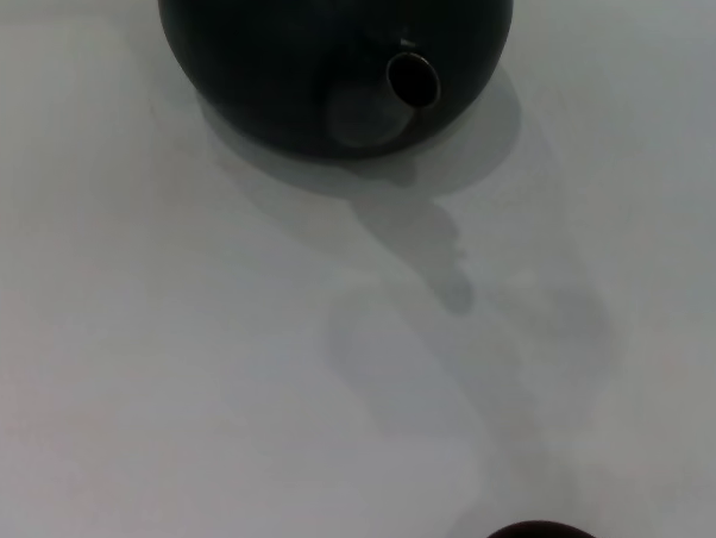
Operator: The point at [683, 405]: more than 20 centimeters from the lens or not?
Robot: Yes.
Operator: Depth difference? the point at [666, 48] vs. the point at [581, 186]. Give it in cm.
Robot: Roughly 6.1 centimeters.
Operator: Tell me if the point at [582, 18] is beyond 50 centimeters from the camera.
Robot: No.
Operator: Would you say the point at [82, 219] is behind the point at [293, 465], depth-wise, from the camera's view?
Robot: Yes.
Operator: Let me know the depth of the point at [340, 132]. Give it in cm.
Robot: Roughly 23.2 centimeters.
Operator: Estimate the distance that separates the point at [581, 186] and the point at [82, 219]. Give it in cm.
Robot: Roughly 19.2 centimeters.
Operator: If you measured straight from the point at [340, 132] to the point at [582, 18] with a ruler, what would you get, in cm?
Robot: Roughly 19.3 centimeters.
